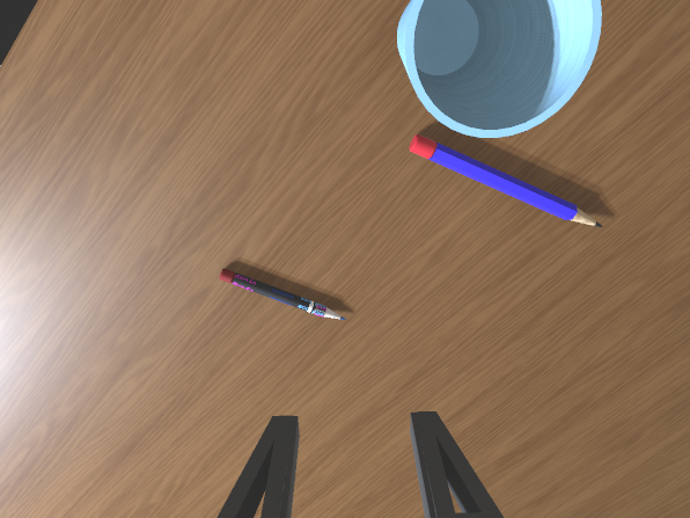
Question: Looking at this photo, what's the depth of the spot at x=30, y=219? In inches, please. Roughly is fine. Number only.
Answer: 12

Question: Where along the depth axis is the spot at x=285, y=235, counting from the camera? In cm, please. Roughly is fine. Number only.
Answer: 31

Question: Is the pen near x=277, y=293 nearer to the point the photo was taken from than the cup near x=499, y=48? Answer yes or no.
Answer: No.

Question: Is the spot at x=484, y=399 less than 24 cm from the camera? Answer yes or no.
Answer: No.

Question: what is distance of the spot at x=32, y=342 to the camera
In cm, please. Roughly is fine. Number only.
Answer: 34

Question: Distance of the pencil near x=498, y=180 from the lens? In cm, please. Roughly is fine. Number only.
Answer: 29

